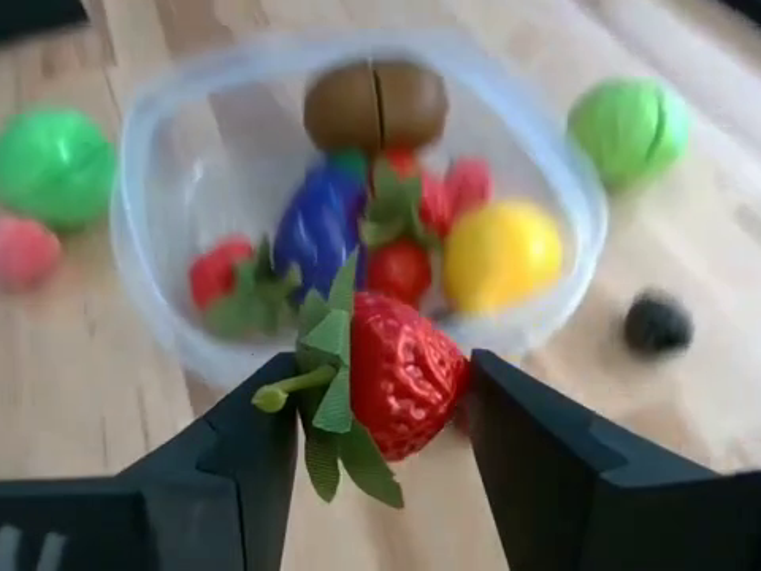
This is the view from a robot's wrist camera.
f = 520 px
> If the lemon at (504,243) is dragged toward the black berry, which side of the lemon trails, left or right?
Left
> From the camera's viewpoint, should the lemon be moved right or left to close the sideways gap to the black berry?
Right
